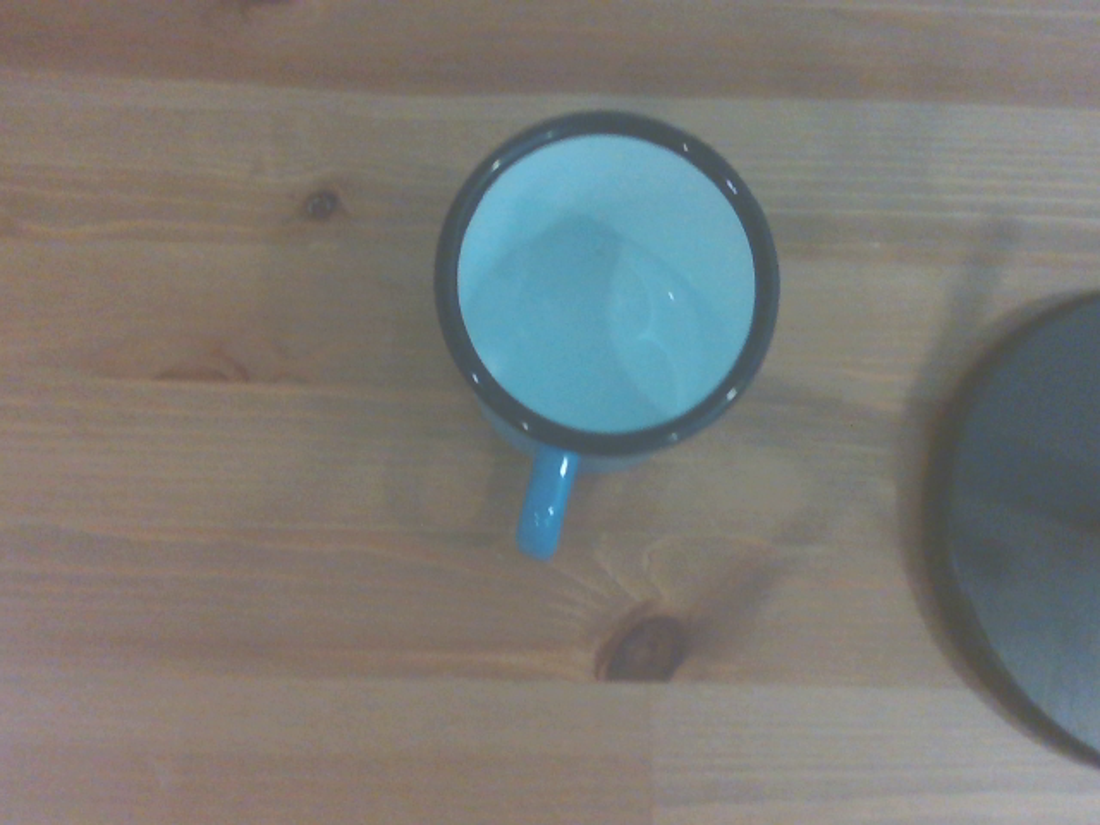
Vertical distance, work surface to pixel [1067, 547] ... 17 mm.
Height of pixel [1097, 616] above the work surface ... 17 mm.
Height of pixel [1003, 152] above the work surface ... 0 mm.
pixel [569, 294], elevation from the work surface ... 15 mm.
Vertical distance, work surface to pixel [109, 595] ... 0 mm.
